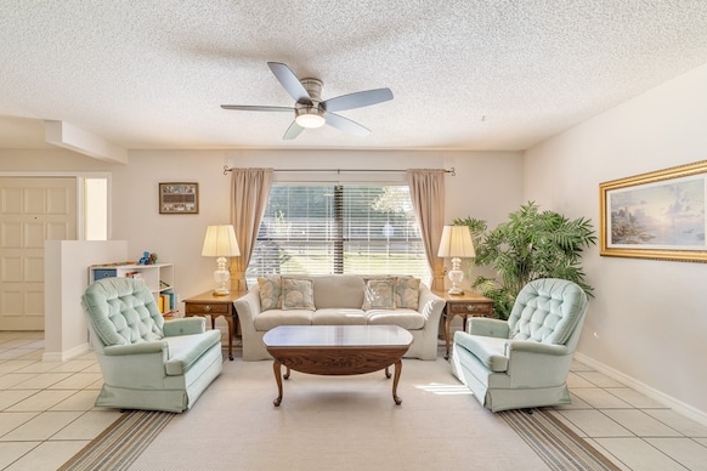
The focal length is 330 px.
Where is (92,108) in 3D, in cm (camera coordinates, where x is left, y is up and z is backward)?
(251, 122, -319)

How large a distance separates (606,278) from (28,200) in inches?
286

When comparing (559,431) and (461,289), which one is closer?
(559,431)

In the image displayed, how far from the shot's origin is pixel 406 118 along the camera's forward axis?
3524 millimetres

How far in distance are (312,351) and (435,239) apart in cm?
269

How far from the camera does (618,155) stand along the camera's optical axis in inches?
127

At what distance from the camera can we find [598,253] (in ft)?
11.4

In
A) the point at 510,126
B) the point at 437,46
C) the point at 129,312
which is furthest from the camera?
the point at 510,126

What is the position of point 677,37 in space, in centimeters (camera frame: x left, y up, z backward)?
(-202, 124, -216)

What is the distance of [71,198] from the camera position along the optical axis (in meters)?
4.62

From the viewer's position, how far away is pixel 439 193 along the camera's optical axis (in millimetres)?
4705

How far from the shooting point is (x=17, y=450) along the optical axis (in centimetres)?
202

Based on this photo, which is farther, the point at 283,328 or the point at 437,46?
the point at 283,328

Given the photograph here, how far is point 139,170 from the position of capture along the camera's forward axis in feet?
15.3

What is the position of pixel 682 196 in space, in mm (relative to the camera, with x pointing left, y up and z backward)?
(-2505, 298, -2617)

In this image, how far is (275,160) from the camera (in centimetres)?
471

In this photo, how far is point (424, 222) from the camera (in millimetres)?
4661

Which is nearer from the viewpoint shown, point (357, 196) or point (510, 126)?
point (510, 126)

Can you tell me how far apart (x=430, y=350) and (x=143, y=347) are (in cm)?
275

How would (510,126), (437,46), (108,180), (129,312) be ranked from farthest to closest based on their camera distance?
(108,180) > (510,126) > (129,312) > (437,46)

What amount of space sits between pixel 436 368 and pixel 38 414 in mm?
3399

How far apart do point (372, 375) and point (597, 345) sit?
2.35 meters

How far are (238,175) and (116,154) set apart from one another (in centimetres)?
162
